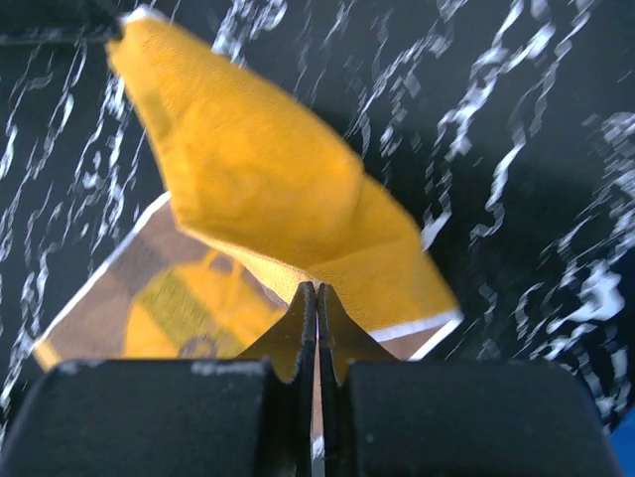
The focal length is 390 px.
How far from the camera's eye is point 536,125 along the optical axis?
0.946 feet

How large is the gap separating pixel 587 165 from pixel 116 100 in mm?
410

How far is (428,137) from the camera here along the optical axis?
12.02 inches

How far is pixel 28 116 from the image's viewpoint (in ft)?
1.291

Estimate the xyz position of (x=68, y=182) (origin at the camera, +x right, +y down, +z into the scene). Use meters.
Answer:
(-0.249, -0.059, 0.379)

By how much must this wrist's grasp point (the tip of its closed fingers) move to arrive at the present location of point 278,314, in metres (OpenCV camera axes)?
(-0.034, 0.039, 0.170)

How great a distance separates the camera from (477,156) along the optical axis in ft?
0.973

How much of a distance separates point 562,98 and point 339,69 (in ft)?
0.565

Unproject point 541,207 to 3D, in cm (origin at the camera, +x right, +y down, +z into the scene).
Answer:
(16.2, -2.6, 28.5)

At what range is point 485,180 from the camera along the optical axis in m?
0.294

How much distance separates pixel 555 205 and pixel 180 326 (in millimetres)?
317

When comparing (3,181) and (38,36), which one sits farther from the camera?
(3,181)

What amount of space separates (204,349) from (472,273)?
0.747 feet

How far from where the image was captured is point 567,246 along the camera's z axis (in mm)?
280

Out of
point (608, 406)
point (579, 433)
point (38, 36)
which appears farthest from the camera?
point (608, 406)

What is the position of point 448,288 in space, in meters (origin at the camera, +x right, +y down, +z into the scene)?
(0.097, 0.035, 0.297)

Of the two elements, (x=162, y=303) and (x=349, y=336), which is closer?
(x=349, y=336)

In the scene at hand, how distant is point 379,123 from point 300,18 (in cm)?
11.9

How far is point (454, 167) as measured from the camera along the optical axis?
30.0 cm

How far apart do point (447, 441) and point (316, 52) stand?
0.348 metres

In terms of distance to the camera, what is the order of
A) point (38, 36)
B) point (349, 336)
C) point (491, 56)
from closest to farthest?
point (349, 336)
point (38, 36)
point (491, 56)

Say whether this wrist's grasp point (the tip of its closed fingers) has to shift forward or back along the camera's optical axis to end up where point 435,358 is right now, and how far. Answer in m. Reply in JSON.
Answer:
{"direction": "forward", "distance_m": 0.148}

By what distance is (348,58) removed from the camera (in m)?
0.322

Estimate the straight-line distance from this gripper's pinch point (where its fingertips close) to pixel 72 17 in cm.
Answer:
16.2

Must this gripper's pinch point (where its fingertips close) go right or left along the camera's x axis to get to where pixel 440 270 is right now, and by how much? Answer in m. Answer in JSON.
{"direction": "right", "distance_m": 0.093}

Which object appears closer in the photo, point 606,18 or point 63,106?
point 606,18

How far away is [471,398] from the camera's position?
32mm
